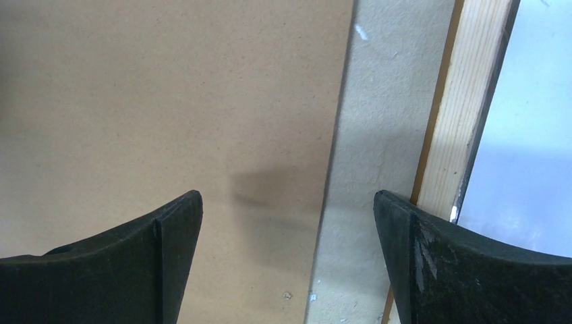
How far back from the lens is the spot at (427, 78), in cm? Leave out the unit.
13
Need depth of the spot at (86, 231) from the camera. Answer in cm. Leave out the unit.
23
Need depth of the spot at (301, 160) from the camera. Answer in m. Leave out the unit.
0.16
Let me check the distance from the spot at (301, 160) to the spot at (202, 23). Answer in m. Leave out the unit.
0.09
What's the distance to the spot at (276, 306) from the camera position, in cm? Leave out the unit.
19
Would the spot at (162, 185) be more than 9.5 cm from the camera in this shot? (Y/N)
Y
